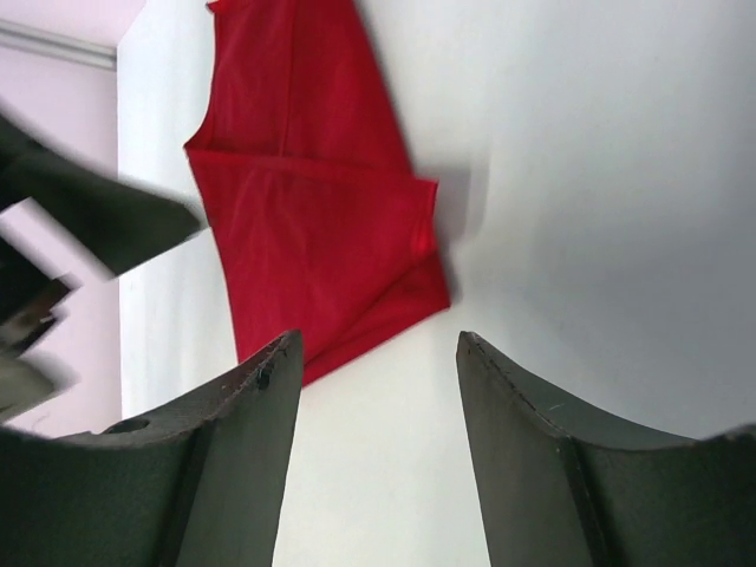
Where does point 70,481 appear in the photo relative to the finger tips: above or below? below
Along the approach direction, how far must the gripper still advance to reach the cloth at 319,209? 116 millimetres
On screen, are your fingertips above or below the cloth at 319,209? below
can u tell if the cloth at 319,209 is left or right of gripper left
